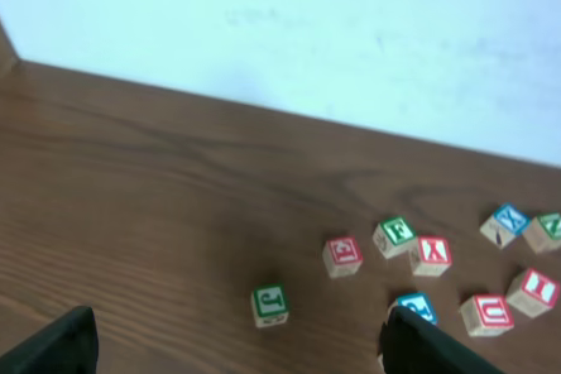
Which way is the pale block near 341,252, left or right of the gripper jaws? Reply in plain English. Right, I think.
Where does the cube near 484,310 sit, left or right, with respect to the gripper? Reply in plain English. My answer: right.
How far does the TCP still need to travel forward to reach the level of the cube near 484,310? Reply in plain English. Close to 22 cm.
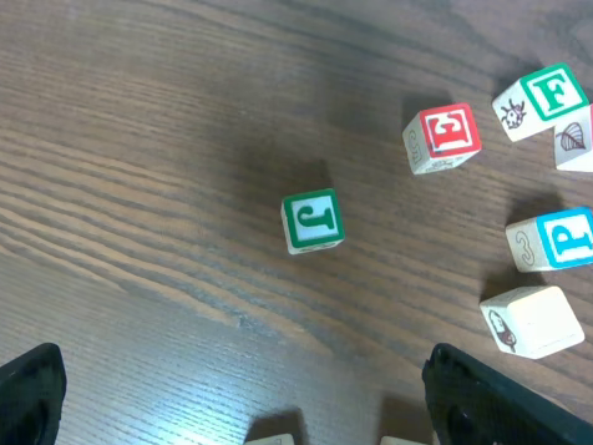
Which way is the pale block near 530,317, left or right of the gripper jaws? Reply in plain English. Right, I think.
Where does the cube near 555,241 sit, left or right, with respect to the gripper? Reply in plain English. My answer: right.
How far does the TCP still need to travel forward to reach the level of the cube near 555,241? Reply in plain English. Close to 12 cm.
